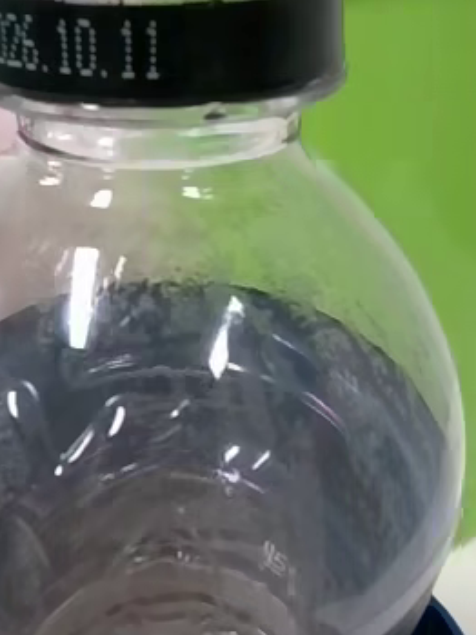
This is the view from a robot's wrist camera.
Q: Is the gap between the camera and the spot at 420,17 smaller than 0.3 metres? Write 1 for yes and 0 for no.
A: 1
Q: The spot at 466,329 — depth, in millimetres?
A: 252 millimetres
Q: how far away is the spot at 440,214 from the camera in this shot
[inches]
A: 8.9 inches
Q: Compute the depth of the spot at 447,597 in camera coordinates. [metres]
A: 0.286 metres
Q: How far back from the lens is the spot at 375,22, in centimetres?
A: 19.2 centimetres
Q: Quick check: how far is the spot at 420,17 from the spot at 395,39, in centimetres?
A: 0.8 centimetres
